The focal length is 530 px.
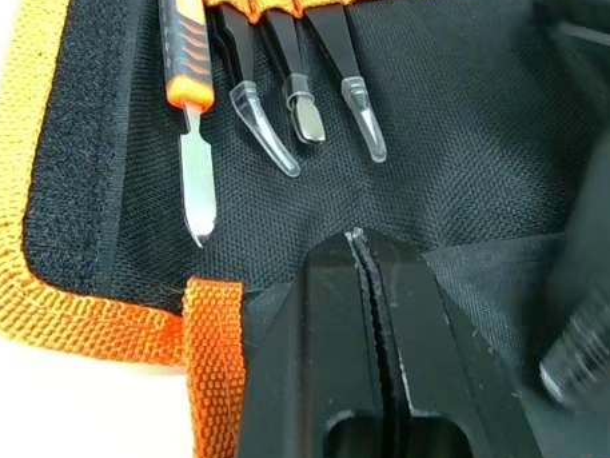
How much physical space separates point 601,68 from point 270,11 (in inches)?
3.44

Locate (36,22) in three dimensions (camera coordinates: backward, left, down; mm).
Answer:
(-108, 57, -44)

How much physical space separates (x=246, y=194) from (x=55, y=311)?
0.149ft

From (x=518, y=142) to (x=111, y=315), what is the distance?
0.09 meters

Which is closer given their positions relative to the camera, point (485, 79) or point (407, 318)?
point (407, 318)

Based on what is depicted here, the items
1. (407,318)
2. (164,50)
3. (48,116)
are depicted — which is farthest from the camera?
(164,50)

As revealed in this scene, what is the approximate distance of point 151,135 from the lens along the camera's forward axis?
112 millimetres

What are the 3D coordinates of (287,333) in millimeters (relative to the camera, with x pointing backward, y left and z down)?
(-69, 2, 13)

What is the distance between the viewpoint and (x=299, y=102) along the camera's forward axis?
0.414 feet

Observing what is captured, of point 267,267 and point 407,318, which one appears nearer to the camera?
point 407,318

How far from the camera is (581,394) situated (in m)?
0.08

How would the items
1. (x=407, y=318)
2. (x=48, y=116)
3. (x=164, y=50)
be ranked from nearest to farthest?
1. (x=407, y=318)
2. (x=48, y=116)
3. (x=164, y=50)

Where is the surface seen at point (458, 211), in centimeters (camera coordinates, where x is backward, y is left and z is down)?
(-11.1, -3.2, -0.4)

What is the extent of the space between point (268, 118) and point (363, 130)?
0.077ft

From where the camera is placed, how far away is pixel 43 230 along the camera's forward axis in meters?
0.09

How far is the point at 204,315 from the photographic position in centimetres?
9.1

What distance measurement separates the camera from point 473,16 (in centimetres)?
14.2

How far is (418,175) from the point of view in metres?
0.12

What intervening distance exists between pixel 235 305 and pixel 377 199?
0.04 m

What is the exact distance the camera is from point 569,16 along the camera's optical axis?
0.13 m

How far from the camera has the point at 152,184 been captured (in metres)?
0.11
